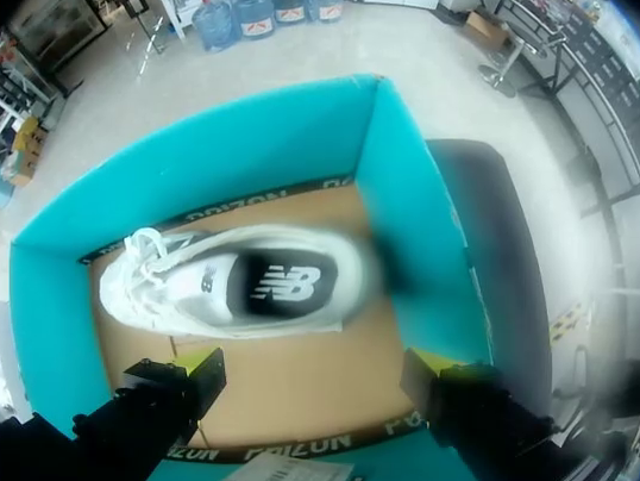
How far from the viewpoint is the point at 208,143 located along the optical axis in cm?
15.5

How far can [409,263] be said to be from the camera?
7.13 inches

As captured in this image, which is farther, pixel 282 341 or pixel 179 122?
pixel 282 341

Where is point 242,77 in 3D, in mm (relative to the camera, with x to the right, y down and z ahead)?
(-128, -276, 345)

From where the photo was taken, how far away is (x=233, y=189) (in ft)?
0.747

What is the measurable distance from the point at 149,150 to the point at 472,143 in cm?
39.3

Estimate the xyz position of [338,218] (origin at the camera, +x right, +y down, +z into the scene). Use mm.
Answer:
(19, -23, 267)

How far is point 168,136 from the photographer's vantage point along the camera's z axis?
13.3 centimetres

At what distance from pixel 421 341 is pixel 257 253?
0.157 meters

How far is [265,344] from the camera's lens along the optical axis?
0.238 m

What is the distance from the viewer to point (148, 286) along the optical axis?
6.82 inches

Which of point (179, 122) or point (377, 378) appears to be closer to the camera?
point (179, 122)

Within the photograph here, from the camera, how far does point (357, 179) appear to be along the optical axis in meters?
0.262

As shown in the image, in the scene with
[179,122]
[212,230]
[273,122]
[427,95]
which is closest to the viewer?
[179,122]

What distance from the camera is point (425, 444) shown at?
0.153 metres

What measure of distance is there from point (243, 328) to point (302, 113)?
15.1 centimetres

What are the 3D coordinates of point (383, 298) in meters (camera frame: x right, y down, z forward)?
(0.066, 0.059, 0.248)

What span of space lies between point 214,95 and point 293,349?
39.4 centimetres

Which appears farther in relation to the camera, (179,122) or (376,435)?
(376,435)

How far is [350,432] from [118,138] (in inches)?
22.39

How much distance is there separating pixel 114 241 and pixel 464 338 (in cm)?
36.3

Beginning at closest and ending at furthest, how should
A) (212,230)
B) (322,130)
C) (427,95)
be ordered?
(322,130) < (212,230) < (427,95)

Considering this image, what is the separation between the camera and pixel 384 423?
0.215 metres
